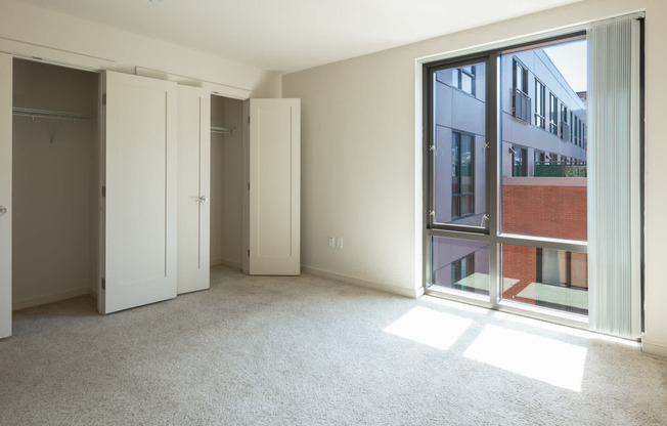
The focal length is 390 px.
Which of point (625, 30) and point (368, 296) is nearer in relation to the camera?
point (625, 30)

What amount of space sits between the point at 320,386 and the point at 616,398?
5.63ft

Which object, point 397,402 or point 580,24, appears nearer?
point 397,402

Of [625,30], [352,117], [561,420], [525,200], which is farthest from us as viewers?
[352,117]

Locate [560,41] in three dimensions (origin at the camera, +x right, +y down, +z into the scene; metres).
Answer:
(1.95, -1.48, 3.38)

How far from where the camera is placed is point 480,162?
388 cm

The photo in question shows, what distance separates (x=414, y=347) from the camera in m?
2.95

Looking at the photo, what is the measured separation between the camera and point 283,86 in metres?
5.35

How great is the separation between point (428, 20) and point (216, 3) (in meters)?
1.83

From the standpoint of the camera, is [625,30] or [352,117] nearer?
[625,30]

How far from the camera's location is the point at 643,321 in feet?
9.77

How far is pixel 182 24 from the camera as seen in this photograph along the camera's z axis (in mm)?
3637

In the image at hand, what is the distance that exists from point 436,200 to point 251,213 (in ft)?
7.42

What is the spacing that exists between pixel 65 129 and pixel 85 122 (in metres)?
0.22

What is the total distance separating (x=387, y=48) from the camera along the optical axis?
4.23 meters

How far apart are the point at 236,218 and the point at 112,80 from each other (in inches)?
97.5

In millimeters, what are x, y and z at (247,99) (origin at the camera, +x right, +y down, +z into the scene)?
(-1086, -1420, 4934)

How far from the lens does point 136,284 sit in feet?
12.5

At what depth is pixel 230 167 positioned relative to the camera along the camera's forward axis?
18.4 ft

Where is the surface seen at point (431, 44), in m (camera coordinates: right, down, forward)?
(0.98, -1.69, 3.95)

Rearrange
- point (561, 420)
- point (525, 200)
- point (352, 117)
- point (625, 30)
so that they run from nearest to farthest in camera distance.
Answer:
point (561, 420) → point (625, 30) → point (525, 200) → point (352, 117)

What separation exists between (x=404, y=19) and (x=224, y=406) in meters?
3.33

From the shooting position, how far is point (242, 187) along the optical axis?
538 centimetres
